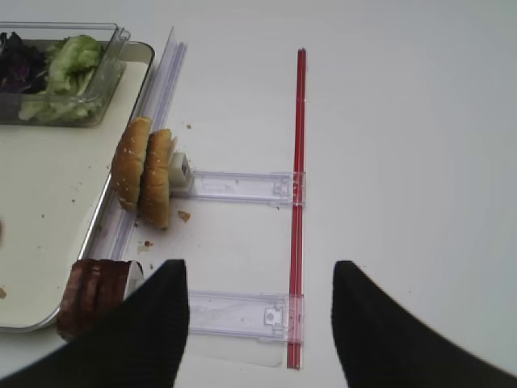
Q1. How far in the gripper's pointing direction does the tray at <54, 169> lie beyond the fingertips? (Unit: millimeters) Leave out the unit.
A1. 298

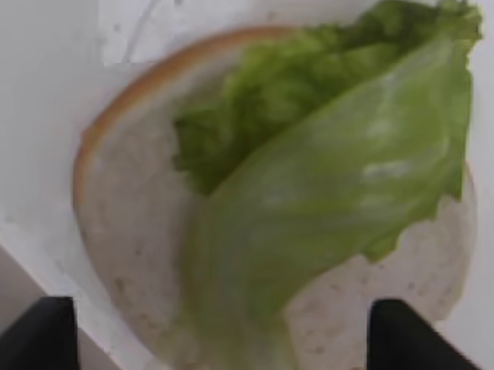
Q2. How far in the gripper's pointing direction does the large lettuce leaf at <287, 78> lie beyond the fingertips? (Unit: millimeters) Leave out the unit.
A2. 44

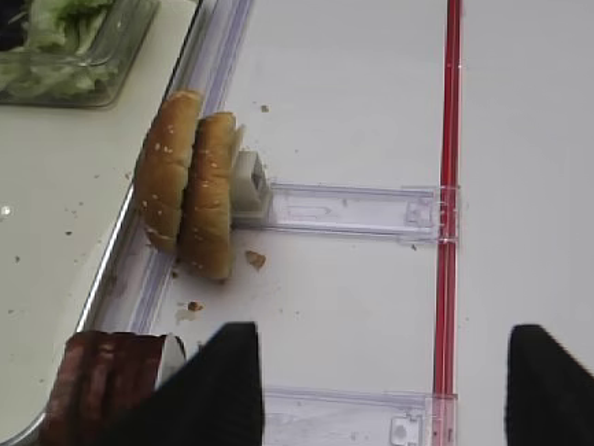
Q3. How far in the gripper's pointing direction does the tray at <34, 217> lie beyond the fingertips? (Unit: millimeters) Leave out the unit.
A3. 274

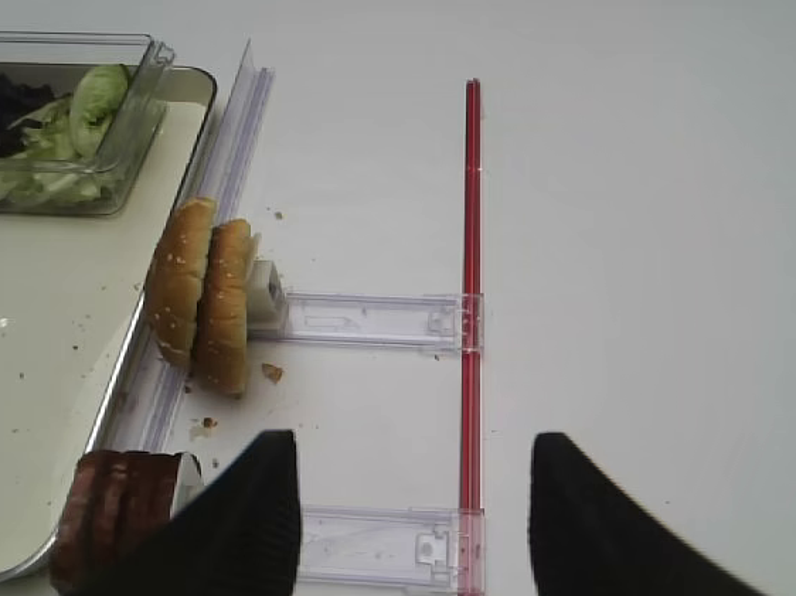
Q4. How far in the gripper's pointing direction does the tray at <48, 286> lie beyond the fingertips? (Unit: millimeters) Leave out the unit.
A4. 294

